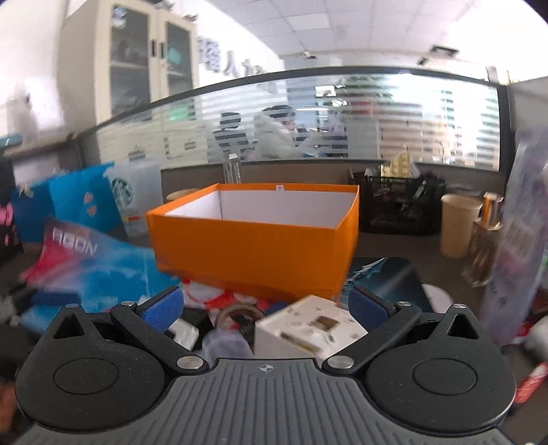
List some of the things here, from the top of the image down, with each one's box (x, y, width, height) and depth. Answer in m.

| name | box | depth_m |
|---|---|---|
| white cabinet | [57, 0, 141, 131] | 0.844 |
| blue bag | [11, 163, 111, 80] | 0.548 |
| black plastic basket | [350, 173, 96, 62] | 0.458 |
| orange box | [147, 183, 212, 119] | 0.265 |
| brown paper cup | [440, 194, 42, 64] | 0.312 |
| blue plastic bag | [20, 219, 160, 113] | 0.410 |
| white box | [254, 295, 113, 70] | 0.198 |

